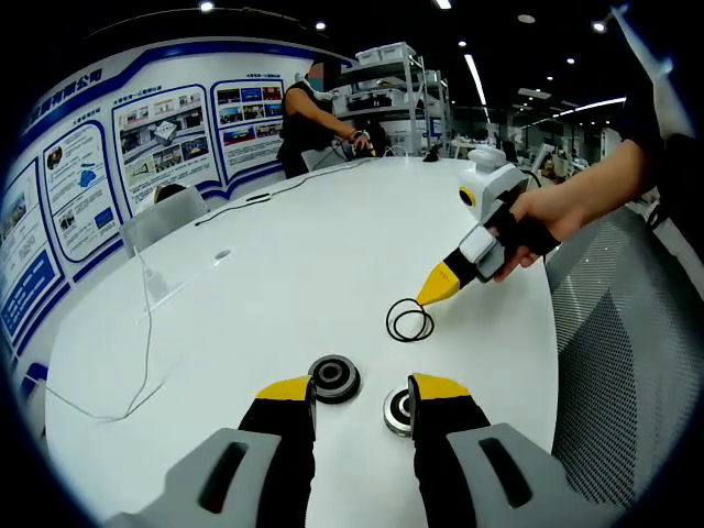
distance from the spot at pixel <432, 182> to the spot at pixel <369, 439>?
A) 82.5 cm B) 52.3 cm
A
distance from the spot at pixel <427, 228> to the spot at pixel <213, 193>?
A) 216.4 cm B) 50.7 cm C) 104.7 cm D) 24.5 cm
A
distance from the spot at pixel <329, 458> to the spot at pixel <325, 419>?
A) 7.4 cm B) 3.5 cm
B
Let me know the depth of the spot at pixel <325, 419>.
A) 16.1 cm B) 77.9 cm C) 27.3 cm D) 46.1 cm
A
